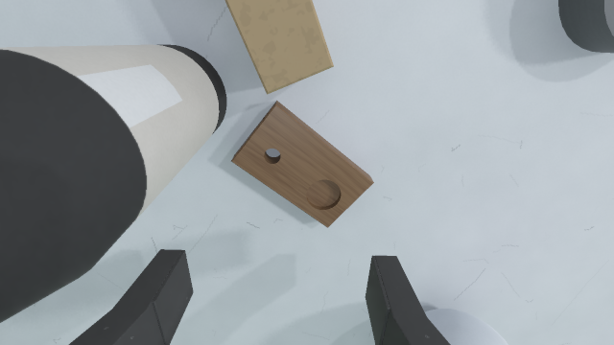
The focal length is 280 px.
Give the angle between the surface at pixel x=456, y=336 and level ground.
90°
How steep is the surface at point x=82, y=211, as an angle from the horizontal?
72°
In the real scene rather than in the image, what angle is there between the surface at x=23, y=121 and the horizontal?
72°
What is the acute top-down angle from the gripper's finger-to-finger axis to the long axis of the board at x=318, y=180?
38°
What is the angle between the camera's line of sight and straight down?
25°
